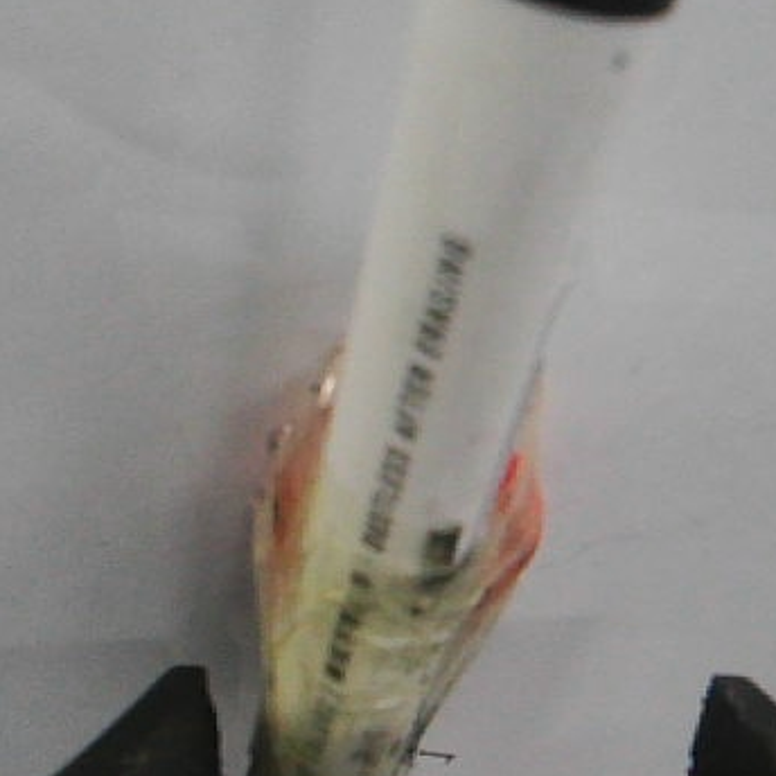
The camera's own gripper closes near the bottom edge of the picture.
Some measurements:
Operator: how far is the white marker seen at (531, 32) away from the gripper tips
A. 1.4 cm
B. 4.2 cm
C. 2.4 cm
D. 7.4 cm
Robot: D
